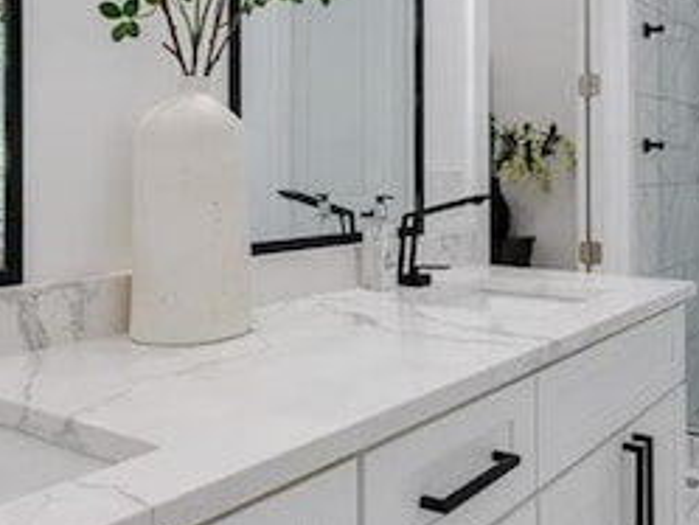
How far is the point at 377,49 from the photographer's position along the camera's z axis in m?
1.79

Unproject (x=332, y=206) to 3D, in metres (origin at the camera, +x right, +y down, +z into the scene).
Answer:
(-0.03, -0.11, 1.69)

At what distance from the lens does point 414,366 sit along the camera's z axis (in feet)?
3.47

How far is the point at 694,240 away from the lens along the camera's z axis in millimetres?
3674

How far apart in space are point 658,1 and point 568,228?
0.89m

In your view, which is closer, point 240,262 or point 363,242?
point 240,262

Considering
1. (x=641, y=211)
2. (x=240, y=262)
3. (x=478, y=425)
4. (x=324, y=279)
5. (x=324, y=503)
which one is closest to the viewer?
(x=324, y=503)

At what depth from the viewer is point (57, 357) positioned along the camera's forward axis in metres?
1.10

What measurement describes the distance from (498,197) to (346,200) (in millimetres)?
1816

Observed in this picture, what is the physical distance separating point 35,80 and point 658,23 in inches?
104

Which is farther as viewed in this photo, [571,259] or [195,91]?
[571,259]

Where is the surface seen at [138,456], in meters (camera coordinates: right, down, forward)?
(-0.18, 0.16, 0.76)

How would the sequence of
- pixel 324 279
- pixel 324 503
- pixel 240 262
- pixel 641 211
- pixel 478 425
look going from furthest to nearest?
pixel 641 211 > pixel 324 279 > pixel 240 262 > pixel 478 425 > pixel 324 503

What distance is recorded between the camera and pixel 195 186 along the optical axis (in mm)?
1157

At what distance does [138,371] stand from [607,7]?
8.03 ft

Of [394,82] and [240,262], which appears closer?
[240,262]

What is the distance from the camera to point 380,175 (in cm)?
182

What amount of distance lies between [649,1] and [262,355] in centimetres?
255

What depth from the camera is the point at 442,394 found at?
948 mm

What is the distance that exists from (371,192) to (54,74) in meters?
0.78

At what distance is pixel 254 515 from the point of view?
717 mm

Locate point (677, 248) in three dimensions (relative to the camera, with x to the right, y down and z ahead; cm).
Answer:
(125, -7, 348)

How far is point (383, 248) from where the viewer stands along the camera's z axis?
1722 millimetres
